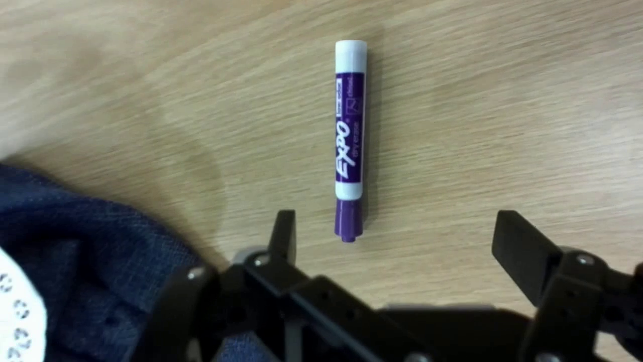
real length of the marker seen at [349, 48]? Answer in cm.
11.9
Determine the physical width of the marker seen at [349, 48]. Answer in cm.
1.6
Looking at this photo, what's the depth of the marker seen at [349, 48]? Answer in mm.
206
